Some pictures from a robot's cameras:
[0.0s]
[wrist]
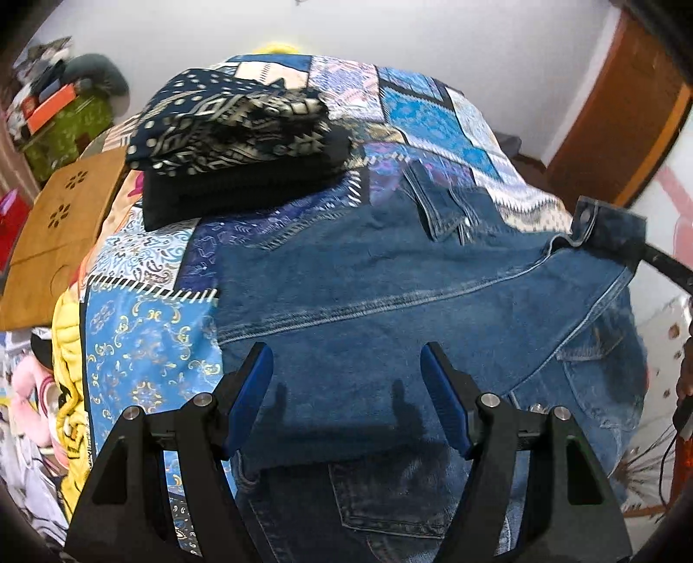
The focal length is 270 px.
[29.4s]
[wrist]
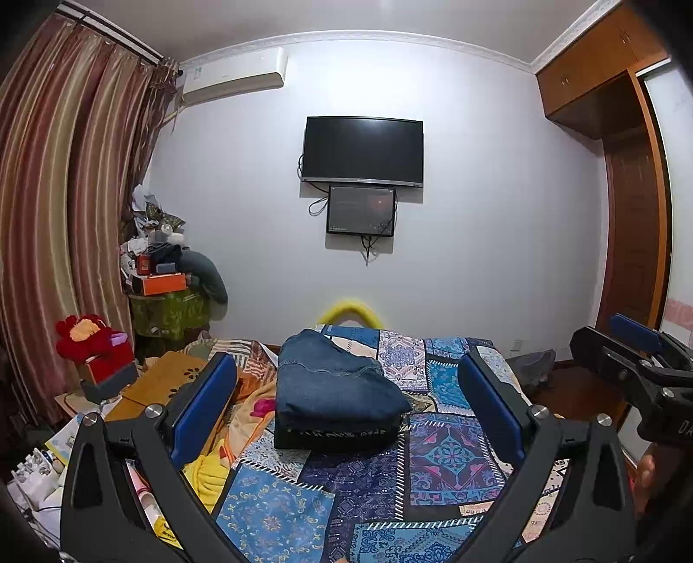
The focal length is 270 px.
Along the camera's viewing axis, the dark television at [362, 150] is 57.0 inches out.
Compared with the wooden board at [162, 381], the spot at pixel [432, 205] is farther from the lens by 34.2 inches.
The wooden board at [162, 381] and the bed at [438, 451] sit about 32.4 inches from each other.
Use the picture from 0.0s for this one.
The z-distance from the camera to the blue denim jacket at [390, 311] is 8.2 inches.
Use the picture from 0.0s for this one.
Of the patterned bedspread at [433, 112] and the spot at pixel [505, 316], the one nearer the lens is the spot at pixel [505, 316].
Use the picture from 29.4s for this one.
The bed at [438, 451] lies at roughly 17.4 inches from the camera.
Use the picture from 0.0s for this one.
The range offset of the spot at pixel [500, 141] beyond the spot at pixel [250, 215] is 37.7 inches.
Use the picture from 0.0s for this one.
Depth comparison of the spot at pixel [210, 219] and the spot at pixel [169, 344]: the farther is the spot at pixel [210, 219].
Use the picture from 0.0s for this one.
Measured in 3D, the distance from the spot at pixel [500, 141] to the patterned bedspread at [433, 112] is 42.4 inches.
